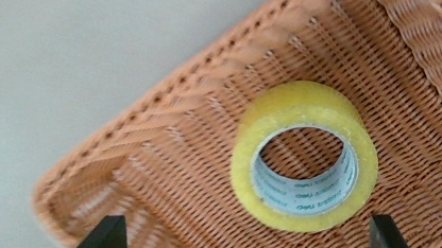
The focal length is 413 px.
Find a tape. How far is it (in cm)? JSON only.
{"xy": [293, 105], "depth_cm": 29.8}
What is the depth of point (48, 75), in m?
0.34
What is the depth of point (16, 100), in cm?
35.0
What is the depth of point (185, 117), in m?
0.35
